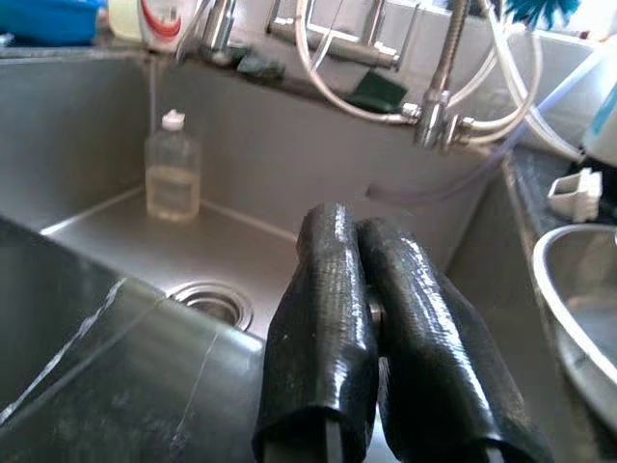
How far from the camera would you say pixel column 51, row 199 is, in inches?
It's roughly 19.8 in from the lens.

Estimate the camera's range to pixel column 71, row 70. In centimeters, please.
That's 47.1 cm.

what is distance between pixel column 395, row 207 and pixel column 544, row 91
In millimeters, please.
The distance is about 214 mm.

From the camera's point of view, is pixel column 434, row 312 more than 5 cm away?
yes

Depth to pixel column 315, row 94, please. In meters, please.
I'd say 0.510 m.

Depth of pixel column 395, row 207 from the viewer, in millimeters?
Roughly 525 mm from the viewpoint.

